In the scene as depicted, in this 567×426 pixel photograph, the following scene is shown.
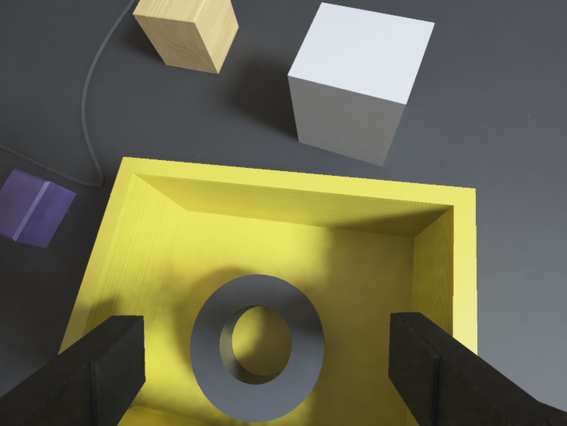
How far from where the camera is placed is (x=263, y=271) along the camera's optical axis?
162 millimetres

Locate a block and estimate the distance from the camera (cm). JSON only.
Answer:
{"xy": [355, 80], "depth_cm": 12.7}

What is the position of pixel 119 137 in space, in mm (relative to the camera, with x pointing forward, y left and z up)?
(204, 108, 49)

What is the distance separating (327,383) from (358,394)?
1.4 cm

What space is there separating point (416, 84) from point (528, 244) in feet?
0.349

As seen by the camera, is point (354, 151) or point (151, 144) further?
point (151, 144)

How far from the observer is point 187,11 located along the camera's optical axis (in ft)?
0.569

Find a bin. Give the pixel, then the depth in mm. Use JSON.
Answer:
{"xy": [294, 240], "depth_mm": 165}

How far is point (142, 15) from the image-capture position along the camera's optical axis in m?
0.178

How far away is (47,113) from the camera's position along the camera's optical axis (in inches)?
8.62

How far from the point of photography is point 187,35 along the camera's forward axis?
18.2 cm

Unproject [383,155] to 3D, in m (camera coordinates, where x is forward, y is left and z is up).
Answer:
(0.162, -0.052, 0.030)

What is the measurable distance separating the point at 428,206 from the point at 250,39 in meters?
0.172

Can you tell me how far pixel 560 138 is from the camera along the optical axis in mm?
165

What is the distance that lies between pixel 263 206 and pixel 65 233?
131 mm

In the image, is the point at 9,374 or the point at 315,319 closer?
the point at 315,319

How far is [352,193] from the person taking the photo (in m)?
0.114

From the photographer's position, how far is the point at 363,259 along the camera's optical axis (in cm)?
15.7

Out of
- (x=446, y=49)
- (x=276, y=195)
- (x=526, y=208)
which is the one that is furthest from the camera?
(x=446, y=49)
